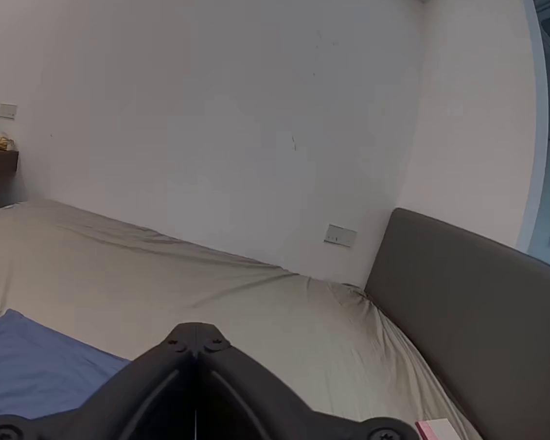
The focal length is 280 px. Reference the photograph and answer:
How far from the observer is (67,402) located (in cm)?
33.3

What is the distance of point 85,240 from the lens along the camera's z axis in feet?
3.182

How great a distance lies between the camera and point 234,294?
103.3 centimetres

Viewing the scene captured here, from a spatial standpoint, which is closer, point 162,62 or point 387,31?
point 162,62

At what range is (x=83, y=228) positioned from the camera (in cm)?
108.1

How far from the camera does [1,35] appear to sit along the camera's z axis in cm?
92.2

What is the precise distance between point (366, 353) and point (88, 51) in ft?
6.513

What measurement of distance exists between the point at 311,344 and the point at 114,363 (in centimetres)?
61.3

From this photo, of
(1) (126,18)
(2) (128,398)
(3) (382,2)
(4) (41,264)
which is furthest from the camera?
(3) (382,2)

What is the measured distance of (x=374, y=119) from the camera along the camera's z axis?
4.679ft

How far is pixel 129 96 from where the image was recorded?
1213 mm

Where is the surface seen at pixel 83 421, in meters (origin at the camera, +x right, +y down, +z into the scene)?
(-0.041, 0.050, 0.043)

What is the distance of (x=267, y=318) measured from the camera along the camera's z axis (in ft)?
3.110

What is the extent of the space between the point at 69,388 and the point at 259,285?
89.8 cm

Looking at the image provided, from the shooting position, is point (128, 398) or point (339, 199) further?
point (339, 199)

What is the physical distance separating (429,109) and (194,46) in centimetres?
131.9

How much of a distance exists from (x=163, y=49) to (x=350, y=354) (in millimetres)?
1620

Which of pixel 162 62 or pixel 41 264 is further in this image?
pixel 162 62

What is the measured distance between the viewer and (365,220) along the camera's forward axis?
5.019 feet

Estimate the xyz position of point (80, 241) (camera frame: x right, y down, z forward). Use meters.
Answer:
(-0.801, 0.099, 0.952)

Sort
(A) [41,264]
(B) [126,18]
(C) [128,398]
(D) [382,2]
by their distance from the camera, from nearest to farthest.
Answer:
1. (C) [128,398]
2. (A) [41,264]
3. (B) [126,18]
4. (D) [382,2]

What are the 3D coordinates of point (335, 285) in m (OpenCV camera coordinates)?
(0.347, 0.360, 1.520)

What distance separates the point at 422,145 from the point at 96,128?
5.885 ft
